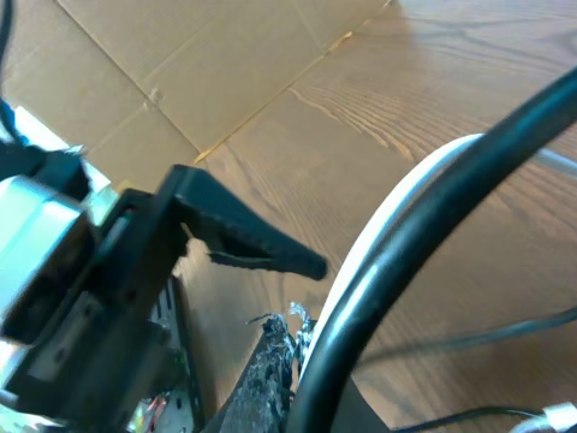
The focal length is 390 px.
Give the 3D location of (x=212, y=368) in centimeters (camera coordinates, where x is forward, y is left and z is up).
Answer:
(48.0, 9.4, -18.8)

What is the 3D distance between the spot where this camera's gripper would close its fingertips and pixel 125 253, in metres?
0.102

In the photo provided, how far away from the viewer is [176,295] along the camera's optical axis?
0.604 metres

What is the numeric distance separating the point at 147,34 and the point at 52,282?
0.809 meters

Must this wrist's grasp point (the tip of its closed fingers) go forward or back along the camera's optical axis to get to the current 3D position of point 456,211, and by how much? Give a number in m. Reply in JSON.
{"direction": "back", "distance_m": 0.041}

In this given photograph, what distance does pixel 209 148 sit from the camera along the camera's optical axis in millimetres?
953

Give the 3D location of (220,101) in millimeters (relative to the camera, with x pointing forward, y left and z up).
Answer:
(908, 159, 268)

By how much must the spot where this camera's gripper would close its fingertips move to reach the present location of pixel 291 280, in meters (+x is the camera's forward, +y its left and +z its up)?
(0.405, -0.005, -0.048)

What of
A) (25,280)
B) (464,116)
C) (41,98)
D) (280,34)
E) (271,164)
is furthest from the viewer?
(280,34)

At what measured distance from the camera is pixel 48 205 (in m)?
0.107

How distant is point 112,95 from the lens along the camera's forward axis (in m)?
0.825

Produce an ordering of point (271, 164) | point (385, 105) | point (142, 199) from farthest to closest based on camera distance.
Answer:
point (271, 164)
point (385, 105)
point (142, 199)

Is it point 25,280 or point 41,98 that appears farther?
point 41,98

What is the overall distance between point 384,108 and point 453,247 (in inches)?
12.49

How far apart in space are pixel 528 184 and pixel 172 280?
20.31 inches

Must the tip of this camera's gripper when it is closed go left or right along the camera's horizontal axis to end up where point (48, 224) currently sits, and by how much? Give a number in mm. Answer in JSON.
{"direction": "left", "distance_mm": 65}

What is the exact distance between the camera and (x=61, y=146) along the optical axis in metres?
0.837

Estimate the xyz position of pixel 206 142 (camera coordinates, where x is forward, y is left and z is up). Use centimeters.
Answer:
(94.3, 20.0, 17.9)

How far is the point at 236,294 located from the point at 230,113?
525 millimetres

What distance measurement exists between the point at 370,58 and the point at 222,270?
0.520m

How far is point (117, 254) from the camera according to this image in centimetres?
16.7

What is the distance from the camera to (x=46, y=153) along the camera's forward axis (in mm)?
120

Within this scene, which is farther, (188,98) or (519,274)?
(188,98)

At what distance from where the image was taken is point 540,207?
1.211 ft

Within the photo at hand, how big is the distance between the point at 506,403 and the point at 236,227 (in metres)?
0.250

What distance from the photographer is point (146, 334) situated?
0.619ft

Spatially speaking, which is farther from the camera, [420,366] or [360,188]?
[360,188]
